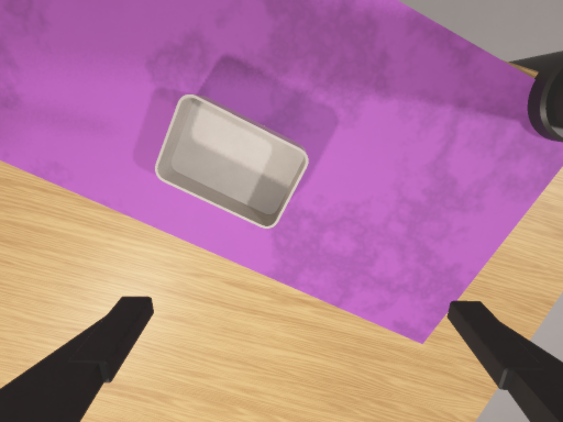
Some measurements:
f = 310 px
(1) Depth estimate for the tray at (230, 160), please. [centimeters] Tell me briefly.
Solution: 34.0cm, roughly.
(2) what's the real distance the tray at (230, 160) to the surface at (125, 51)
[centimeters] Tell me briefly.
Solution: Roughly 14.8cm.
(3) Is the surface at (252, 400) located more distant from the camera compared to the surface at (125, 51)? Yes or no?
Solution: yes
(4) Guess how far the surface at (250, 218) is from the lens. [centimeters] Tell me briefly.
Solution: The surface at (250, 218) sits about 32.5cm away.
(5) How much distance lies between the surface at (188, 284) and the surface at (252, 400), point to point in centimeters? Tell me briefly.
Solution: roughly 20.9cm
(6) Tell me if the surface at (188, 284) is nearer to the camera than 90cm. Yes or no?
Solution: yes
